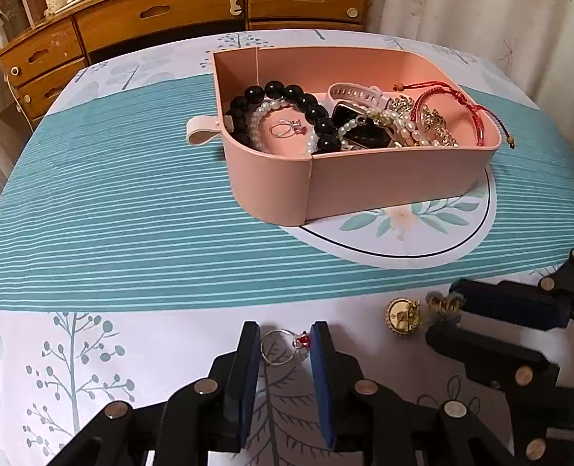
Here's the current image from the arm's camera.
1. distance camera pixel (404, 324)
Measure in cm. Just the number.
12.7
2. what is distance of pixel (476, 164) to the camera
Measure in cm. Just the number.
14.9
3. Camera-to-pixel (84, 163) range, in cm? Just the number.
19.1
